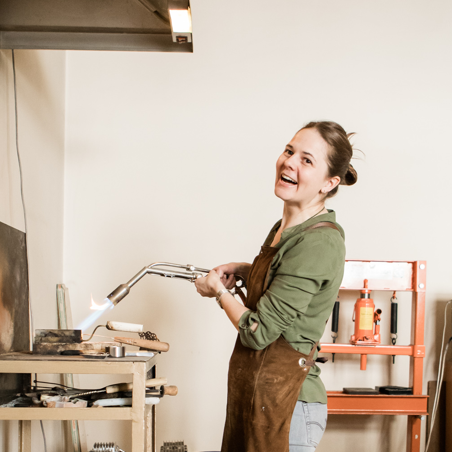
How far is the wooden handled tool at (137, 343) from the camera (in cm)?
204.9
